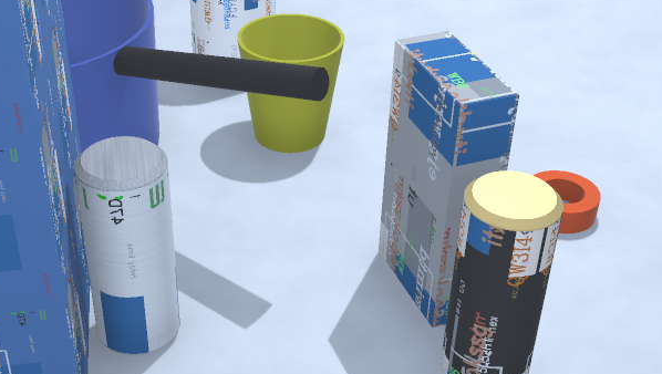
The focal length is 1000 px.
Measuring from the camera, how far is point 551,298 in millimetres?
679

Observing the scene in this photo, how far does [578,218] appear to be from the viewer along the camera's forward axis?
0.731m

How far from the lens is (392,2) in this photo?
1.057 meters

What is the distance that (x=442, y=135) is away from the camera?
58.2 cm

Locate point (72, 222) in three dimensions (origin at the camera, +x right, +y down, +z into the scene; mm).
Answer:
(-152, 21, 580)

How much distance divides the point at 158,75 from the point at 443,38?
0.203m

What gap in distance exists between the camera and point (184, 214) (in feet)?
2.431

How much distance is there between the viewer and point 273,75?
0.639 metres

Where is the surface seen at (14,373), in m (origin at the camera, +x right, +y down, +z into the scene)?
(-0.172, 0.102, 0.534)

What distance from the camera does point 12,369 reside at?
53.2 cm

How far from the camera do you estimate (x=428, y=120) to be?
1.949 ft

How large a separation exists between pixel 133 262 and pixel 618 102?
50.7 cm

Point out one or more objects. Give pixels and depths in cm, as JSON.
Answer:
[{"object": "cup", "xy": [291, 42], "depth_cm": 82.9}, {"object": "can", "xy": [128, 242], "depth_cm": 56.3}]

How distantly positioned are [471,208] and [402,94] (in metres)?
0.114
